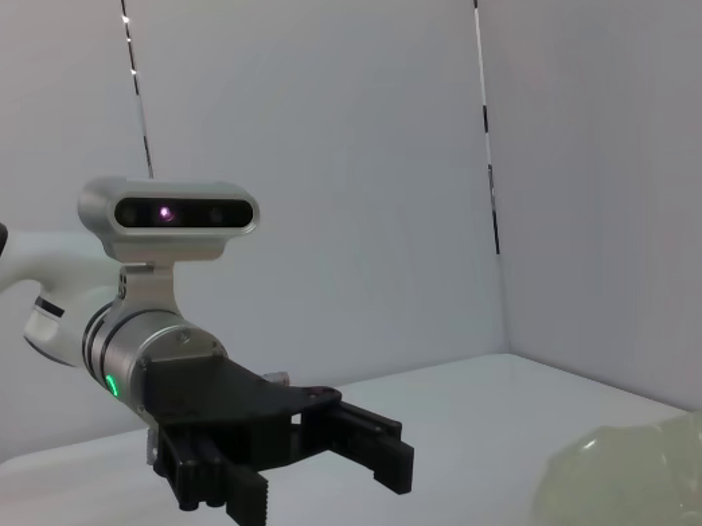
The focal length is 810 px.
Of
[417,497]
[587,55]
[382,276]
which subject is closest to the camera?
[417,497]

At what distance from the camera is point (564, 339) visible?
0.916 metres

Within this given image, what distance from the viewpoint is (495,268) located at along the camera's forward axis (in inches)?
39.84

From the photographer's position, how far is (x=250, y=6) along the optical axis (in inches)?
34.27

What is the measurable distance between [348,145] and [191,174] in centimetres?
18.2

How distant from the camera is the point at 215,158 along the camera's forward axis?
87.6 centimetres

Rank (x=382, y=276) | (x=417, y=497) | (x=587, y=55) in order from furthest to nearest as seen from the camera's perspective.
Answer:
1. (x=382, y=276)
2. (x=587, y=55)
3. (x=417, y=497)

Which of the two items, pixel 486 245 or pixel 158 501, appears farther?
pixel 486 245

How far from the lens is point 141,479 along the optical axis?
71.3cm

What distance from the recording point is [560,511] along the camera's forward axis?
464 mm

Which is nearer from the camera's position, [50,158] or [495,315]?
[50,158]

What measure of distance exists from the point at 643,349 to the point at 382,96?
0.392 m

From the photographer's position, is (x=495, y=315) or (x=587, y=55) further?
(x=495, y=315)

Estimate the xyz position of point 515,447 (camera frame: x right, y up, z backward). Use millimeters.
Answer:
(141, -158, -700)

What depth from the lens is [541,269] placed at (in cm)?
93.2

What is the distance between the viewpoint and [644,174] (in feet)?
2.500

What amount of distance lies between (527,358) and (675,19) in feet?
1.415

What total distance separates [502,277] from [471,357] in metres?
0.105

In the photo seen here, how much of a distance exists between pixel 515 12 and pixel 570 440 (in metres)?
0.465

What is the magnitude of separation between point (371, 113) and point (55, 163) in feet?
1.140

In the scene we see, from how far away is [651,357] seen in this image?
2.598 ft

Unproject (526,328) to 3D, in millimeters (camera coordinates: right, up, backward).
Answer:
(210, -79, -982)

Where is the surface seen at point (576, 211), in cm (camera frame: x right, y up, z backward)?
(23.4, 5.3, -85.9)
